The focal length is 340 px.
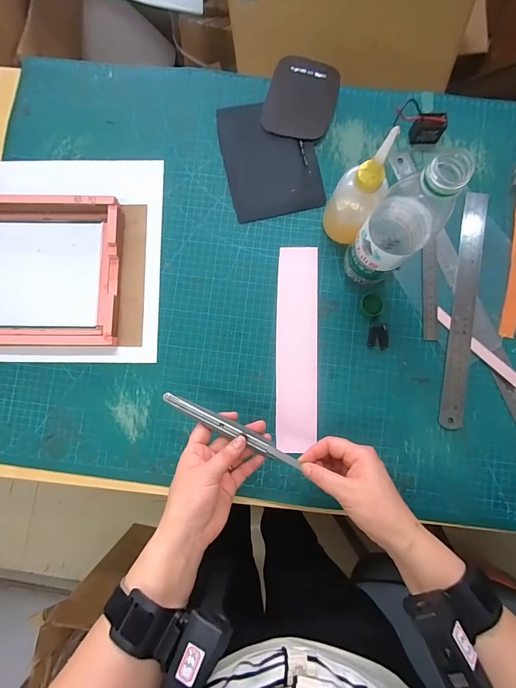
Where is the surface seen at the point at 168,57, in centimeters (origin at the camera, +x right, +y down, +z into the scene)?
(-29.0, -93.3, 109.0)

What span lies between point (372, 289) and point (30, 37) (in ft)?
3.559

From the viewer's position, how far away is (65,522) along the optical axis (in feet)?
4.225

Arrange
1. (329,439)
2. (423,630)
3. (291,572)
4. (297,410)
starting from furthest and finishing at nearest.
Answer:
(291,572) > (297,410) > (329,439) > (423,630)

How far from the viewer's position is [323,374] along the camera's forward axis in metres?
0.452

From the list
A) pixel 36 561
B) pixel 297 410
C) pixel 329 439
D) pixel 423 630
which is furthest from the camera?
pixel 36 561

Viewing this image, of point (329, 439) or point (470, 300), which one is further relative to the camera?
point (470, 300)

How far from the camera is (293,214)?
47.6cm

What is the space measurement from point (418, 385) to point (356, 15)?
0.584 m

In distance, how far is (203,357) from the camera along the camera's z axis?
460 mm

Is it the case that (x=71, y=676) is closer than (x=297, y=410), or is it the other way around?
(x=71, y=676)

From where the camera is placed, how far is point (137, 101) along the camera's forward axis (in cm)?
49.6

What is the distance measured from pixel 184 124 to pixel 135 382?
1.250 feet

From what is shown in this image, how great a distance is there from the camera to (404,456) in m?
0.442

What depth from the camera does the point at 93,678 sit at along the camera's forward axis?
0.255 metres

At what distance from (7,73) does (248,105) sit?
368 millimetres

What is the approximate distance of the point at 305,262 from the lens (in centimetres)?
46.3

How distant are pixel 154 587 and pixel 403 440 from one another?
1.089 ft

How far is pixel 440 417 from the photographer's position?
17.52 inches

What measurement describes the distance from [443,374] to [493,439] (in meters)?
0.106

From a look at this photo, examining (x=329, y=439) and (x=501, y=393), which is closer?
(x=329, y=439)

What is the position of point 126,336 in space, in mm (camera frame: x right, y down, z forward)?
(-182, -10, 463)

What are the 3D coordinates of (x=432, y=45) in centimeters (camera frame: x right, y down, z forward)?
(27.6, -47.3, 53.1)
